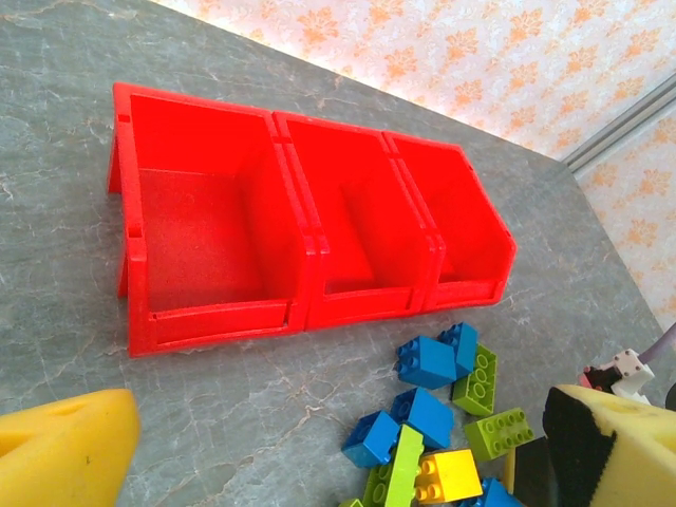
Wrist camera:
Prompt: To give the blue brick near (374, 435) more sideways clearance from the long lime green brick near (503, 432), which way should the blue brick near (374, 435) be slid in the image, right or left?
Response: left

Prompt: Gripper shoves the blue lego near (416, 409) sideways, camera view: which way does it go, right or left?
Response: right

Prompt: Which side of the image centre has room free of the long lime green brick near (503, 432), right or left?
Response: left

Prompt: If the gripper was sweeping leftward in the camera view to line up with the green lego near (475, 390) and stopped now, which describes its error, stopped short or overshot?
Response: overshot

Prompt: If I nudge the green lego near (475, 390) horizontally to decrease its separation from the gripper, does it move right or left?
Response: left

